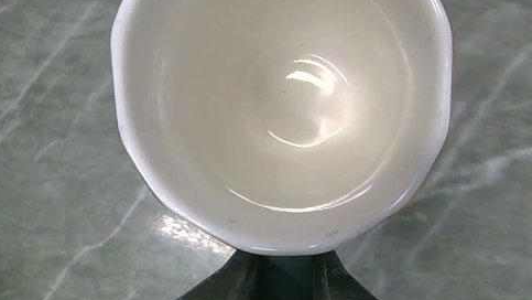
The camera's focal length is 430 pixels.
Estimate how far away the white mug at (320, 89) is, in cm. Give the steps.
True size ≈ 7.8 cm
Edges: (115, 89), (449, 89)
Apparent size = 449 - 115 = 334 px
Distance from the camera = focal length × true size / apparent size = 430 × 7.8 / 334 = 10.0 cm
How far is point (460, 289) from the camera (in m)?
0.283
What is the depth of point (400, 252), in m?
0.282
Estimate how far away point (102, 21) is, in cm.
27.4
